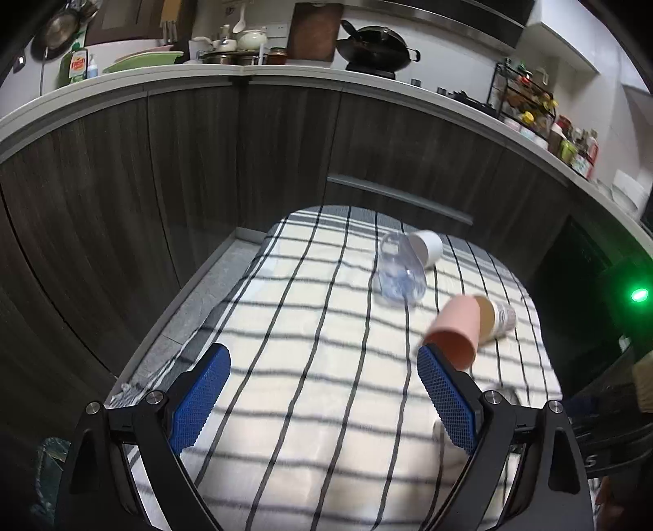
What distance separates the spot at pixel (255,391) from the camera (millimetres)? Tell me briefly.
In camera coordinates, the spot at pixel (255,391) has a depth of 238mm.
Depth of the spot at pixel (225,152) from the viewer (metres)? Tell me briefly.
Relative to the camera, the spot at pixel (225,152) sits at a depth of 0.800m.
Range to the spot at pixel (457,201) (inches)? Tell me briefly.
The spot at pixel (457,201) lies at roughly 32.0in from the camera.
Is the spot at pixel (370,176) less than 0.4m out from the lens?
no
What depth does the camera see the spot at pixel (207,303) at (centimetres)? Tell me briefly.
From the lens, the spot at pixel (207,303) is about 87.9cm away.
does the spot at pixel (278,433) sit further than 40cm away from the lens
no
